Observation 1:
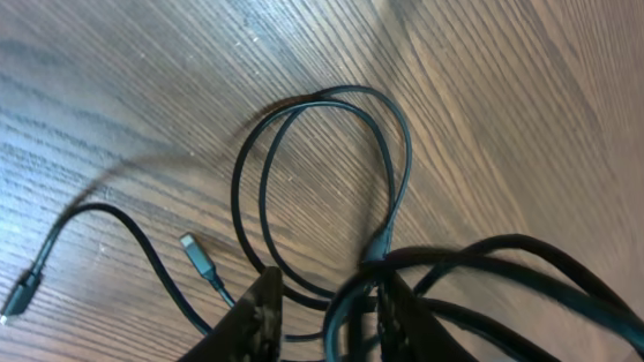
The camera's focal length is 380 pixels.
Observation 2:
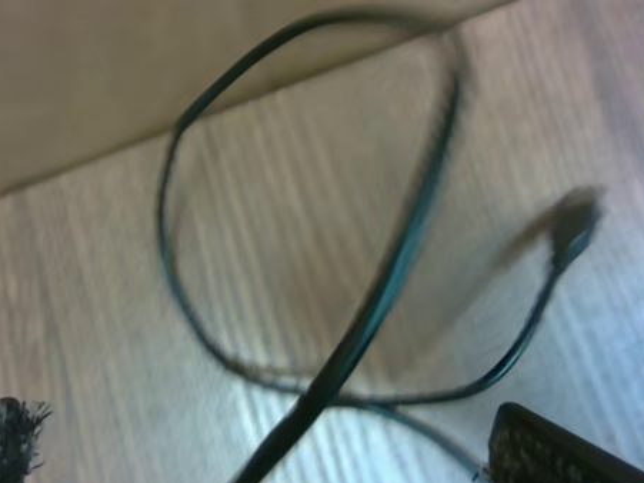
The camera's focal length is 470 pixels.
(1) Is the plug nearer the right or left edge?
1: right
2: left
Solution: 1
